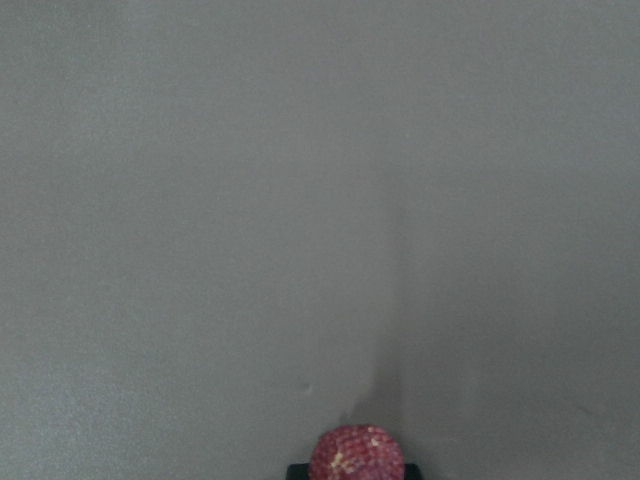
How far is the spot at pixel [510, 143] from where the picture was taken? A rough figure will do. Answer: 16 cm
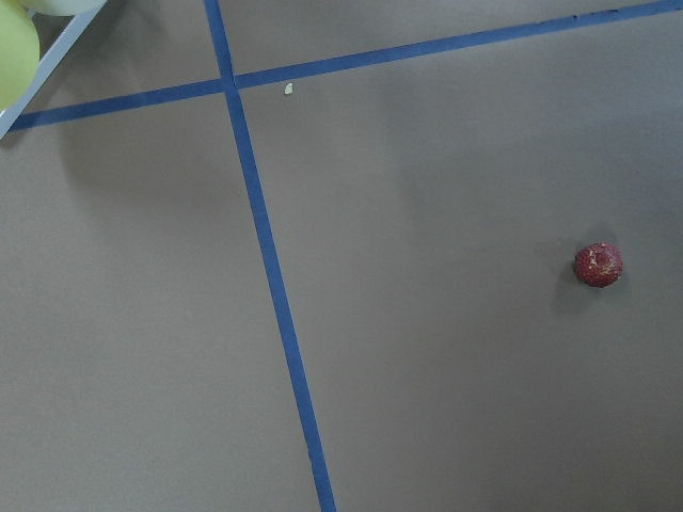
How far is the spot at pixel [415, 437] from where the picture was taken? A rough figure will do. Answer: 34 cm
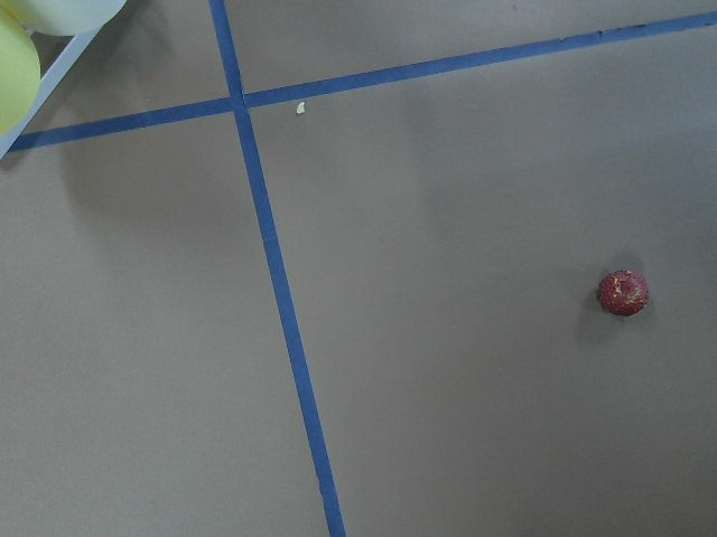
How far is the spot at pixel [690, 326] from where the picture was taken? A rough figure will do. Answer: 37 cm
